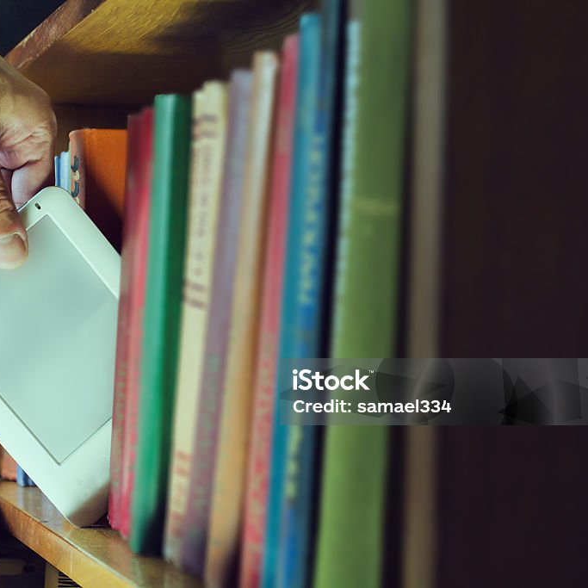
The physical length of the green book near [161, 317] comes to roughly 0.225 metres.
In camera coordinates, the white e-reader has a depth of 0.707 metres.
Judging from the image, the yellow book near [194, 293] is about 0.223 metres long.
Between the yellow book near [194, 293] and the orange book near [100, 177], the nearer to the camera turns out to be the yellow book.
